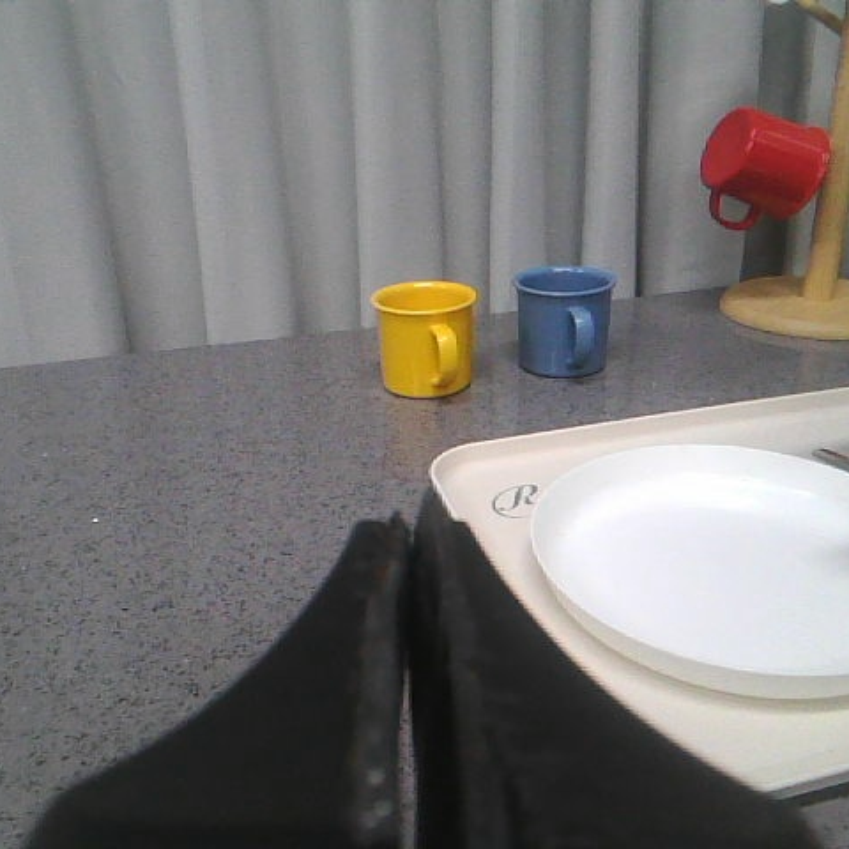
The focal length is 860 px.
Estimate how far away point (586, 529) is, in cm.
44.9
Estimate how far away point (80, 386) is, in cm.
69.2
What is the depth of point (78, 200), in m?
0.71
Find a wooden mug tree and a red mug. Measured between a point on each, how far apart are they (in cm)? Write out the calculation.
Wooden mug tree: pixel (816, 305), depth ≈ 75.8 cm
Red mug: pixel (764, 160), depth ≈ 68.0 cm
Gap in the image plane ≈ 13.0 cm
Depth gap = 75.8 − 68.0 = 7.8 cm
Distance = √(gap in the image plane² + depth gap²) = √(13.0² + 7.8²) = 15.2 cm
